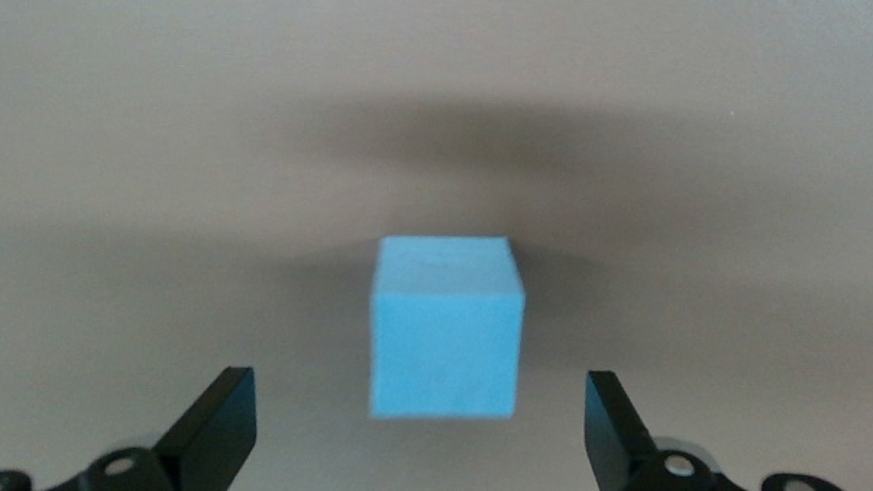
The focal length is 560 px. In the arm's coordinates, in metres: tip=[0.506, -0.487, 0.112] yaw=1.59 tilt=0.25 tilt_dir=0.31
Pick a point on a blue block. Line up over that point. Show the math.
Blue block: pixel (448, 293)
Going straight down, the gripper lands at: (420, 302)
Gap right in the image ≈ 0.010 m
Gap up in the image ≈ 0.003 m
Image right, in the arm's axes = (cos(yaw), sin(yaw)) = (cos(1.59), sin(1.59)) = (-0.019, 1.000)
Image up, in the arm's axes = (-sin(yaw), cos(yaw)) = (-1.000, -0.019)
Move = gap right × image right + gap up × image up = 0.010 × (-0.019, 1.000) + 0.003 × (-1.000, -0.019) = (-0.003, 0.010) m
Goal = tip + move = (0.506, -0.487) + (-0.003, 0.010) = (0.503, -0.477) m
Length of the move = √((-0.003)² + 0.010²) = 0.010 m
Lined up before the move (within 0.02 m)? 0.010 < 0.02, so yes
